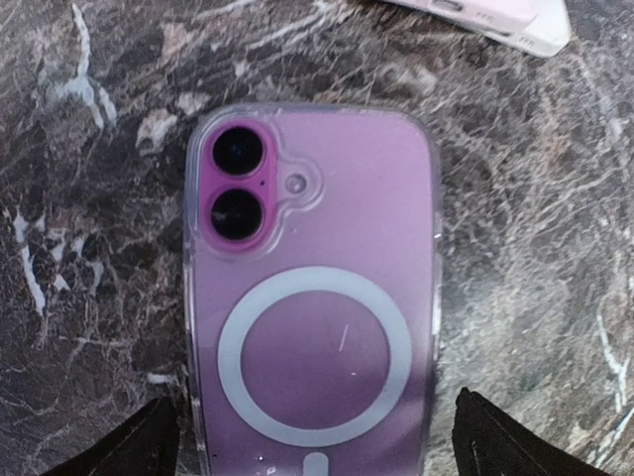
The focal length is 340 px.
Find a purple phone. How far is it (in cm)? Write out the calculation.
Position in the image: (313, 210)
Edge pixels: (185, 290), (438, 290)
Size in the image = 438 - 185 = 253 px
Actual size: about 7.4 cm
Distance = focal length * actual size / size in the image = 340 * 7.4 / 253 = 9.9 cm
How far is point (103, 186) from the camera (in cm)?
9.9
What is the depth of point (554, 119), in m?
0.11
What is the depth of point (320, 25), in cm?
10.4
